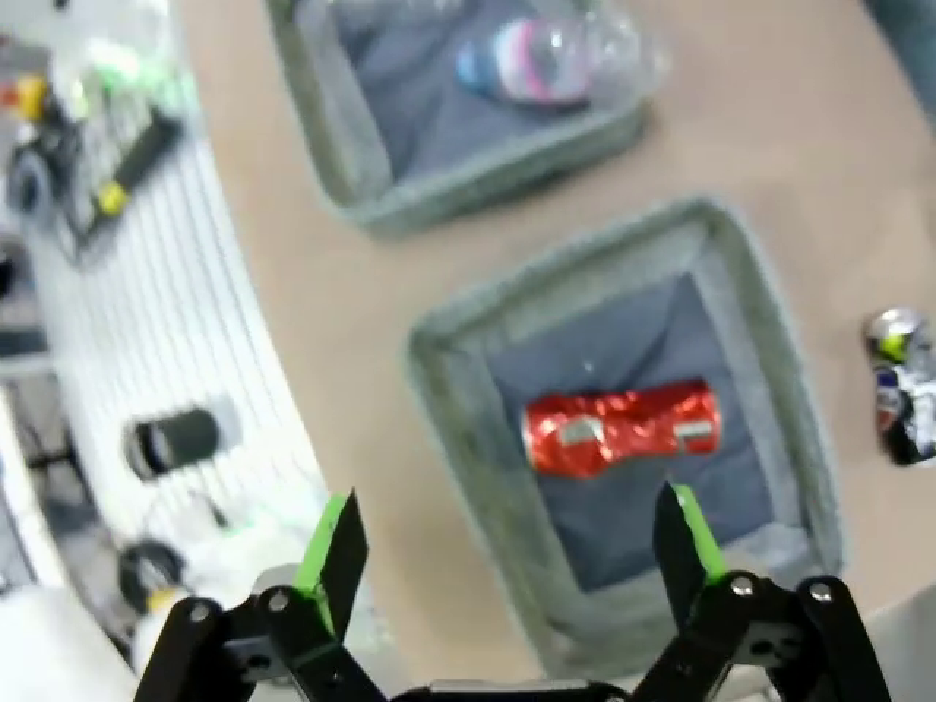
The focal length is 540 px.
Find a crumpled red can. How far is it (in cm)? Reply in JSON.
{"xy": [622, 427], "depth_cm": 32.5}
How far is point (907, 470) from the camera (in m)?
0.324
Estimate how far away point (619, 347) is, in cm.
36.6
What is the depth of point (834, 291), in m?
0.330
